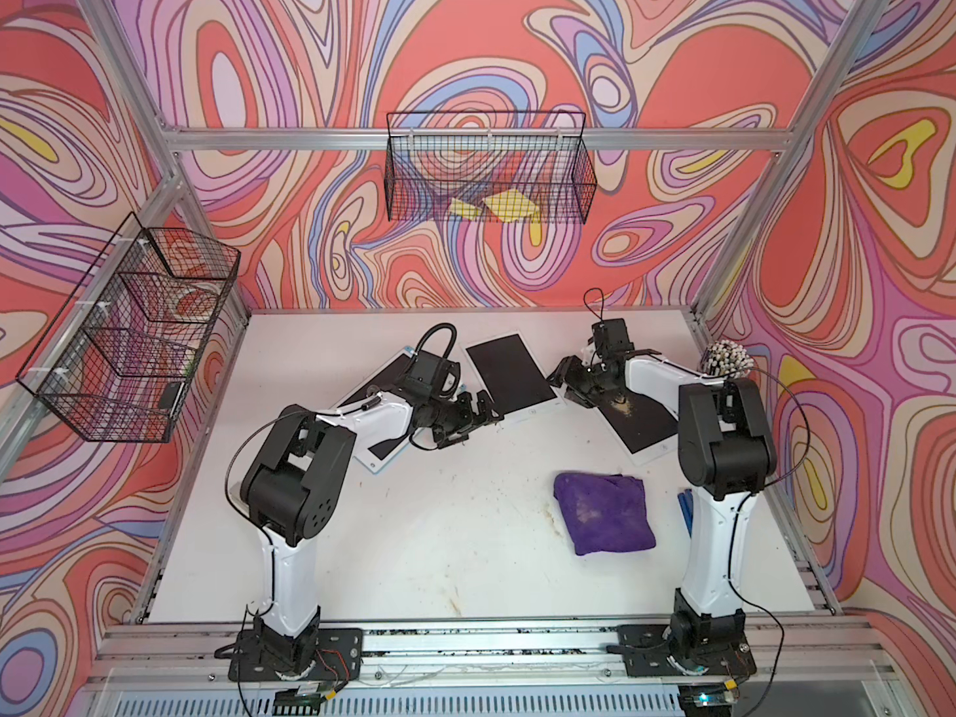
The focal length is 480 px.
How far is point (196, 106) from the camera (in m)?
0.879
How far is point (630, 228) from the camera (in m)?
1.103
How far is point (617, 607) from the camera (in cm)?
80.6
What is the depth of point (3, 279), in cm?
60.1
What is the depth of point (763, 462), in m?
0.578
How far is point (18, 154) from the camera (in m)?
0.622
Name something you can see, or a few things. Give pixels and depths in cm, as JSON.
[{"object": "purple microfiber cloth", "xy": [603, 512], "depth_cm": 84.9}, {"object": "aluminium base rail", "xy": [562, 674], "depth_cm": 74.2}, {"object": "yellow cloth in basket", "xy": [509, 205], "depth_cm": 92.5}]
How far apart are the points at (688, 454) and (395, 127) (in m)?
0.763
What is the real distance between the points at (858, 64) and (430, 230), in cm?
80.7
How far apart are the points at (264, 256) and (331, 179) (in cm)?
27.1
